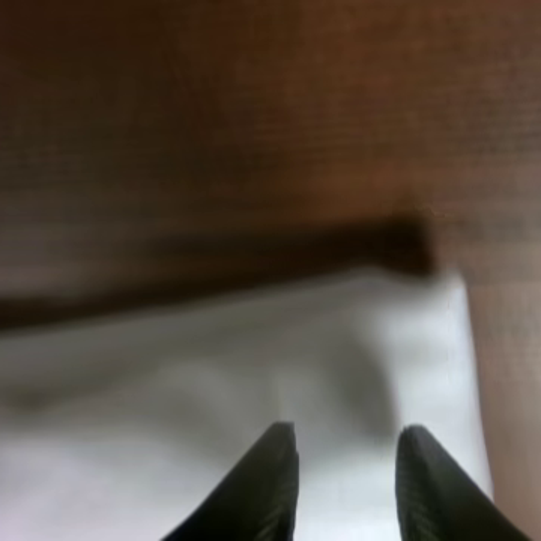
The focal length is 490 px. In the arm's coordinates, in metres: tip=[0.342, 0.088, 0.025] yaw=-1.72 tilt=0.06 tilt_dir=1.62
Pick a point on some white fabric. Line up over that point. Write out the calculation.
White fabric: at (65, 433)
Where the gripper would land: (354, 342)
Error right in the picture ≈ -0.089 m
Error up in the picture ≈ -0.038 m
Picture right, in the arm's axes = (cos(yaw), sin(yaw)) = (cos(-1.72), sin(-1.72)) = (-0.149, -0.989)
Picture up, in the arm's axes = (-sin(yaw), cos(yaw)) = (0.989, -0.149)
Move = error right * picture right + error up * picture up = -0.089 * (-0.149, -0.989) + (-0.038) * (0.989, -0.149) = (-0.024, 0.094) m
New position = tip + move = (0.342, 0.088) + (-0.024, 0.094) = (0.318, 0.182) m
Distance to move = sqrt((-0.024)^2 + 0.094^2) = 0.097 m
Already lined up (within 0.02 m)? 0.097 >= 0.02, so no
